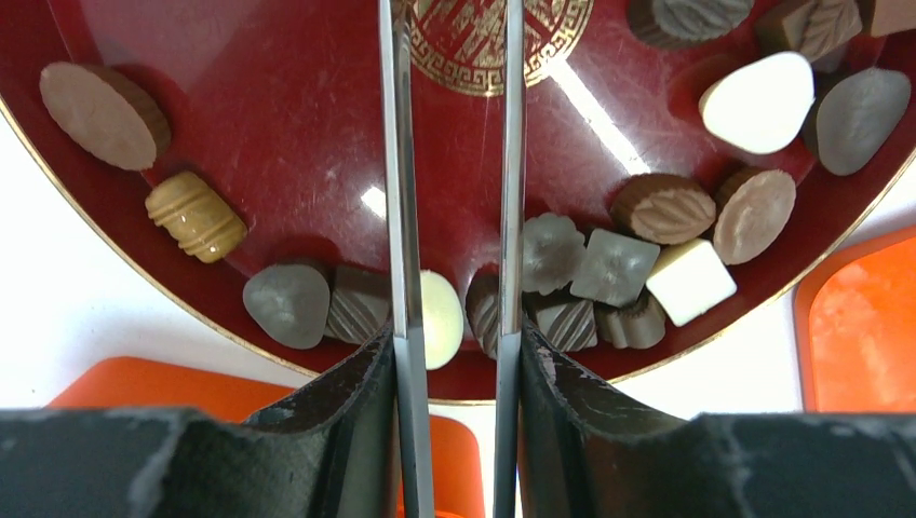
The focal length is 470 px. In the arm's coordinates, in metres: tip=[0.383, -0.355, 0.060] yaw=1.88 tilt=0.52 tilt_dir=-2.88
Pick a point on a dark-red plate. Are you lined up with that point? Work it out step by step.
Dark-red plate: at (256, 69)
Where the gripper would land: (457, 271)
Offset right in the picture ≈ -0.067 m
Offset up in the picture ≈ 0.076 m
Picture right, in the arm's axes = (cos(yaw), sin(yaw)) = (cos(1.88), sin(1.88)) = (-0.304, 0.953)
Picture up, in the arm's axes = (-sin(yaw), cos(yaw)) = (-0.953, -0.304)
Move = offset right × picture right + offset up × picture up = -0.067 × (-0.304, 0.953) + 0.076 × (-0.953, -0.304) = (-0.052, -0.087) m
New position = tip + move = (0.383, -0.355) + (-0.052, -0.087) = (0.331, -0.442) m
Distance to move = √((-0.052)² + (-0.087)²) = 0.101 m
Lined up (within 0.02 m)? 0.101 ≥ 0.02, so no
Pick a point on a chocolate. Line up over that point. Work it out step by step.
Chocolate: at (755, 196)
Where the gripper would land: (457, 271)
Offset right in the picture ≈ 0.106 m
Offset up in the picture ≈ 0.032 m
Picture right, in the arm's axes = (cos(yaw), sin(yaw)) = (cos(1.88), sin(1.88)) = (-0.304, 0.953)
Picture up, in the arm's axes = (-sin(yaw), cos(yaw)) = (-0.953, -0.304)
Move = offset right × picture right + offset up × picture up = 0.106 × (-0.304, 0.953) + 0.032 × (-0.953, -0.304) = (-0.063, 0.091) m
New position = tip + move = (0.383, -0.355) + (-0.063, 0.091) = (0.320, -0.264) m
Distance to move = √((-0.063)² + 0.091²) = 0.111 m
Lined up to begin with (within 0.02 m)? 0.111 ≥ 0.02, so no
